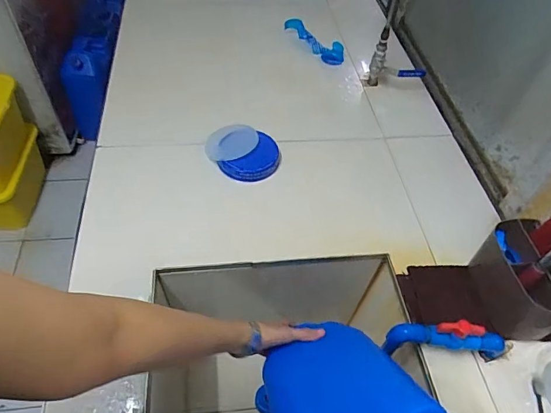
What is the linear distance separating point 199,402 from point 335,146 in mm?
623

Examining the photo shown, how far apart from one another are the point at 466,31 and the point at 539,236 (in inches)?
38.58

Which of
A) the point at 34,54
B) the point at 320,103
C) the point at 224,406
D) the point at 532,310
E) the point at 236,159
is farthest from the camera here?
the point at 34,54

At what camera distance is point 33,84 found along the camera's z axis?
1638 mm

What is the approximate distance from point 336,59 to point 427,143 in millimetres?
352

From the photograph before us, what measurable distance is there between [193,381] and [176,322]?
0.53m

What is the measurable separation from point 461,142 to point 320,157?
13.97 inches

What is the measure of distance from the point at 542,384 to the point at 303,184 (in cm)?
49.2

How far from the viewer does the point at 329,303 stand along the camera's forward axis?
0.84m

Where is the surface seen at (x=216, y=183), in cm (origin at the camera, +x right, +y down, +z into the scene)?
(-11.4, -4.4, 80.8)

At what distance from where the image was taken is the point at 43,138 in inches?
71.37

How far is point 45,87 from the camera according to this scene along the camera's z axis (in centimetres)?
167.8

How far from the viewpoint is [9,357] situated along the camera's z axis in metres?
0.30

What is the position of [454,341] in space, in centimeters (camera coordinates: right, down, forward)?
(25.5, 19.3, 59.4)

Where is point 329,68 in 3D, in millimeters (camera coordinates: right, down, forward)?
(142, -364, 1097)

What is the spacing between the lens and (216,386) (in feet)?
3.02

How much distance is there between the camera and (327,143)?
2.844 feet

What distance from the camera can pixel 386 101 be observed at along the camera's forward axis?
102.7 cm

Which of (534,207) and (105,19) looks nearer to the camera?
(534,207)

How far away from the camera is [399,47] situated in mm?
962

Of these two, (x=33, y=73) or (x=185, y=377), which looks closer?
(x=185, y=377)

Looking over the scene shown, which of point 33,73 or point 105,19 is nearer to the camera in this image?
point 33,73

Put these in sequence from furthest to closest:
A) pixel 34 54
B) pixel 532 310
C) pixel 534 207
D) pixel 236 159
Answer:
pixel 34 54 > pixel 236 159 > pixel 534 207 > pixel 532 310
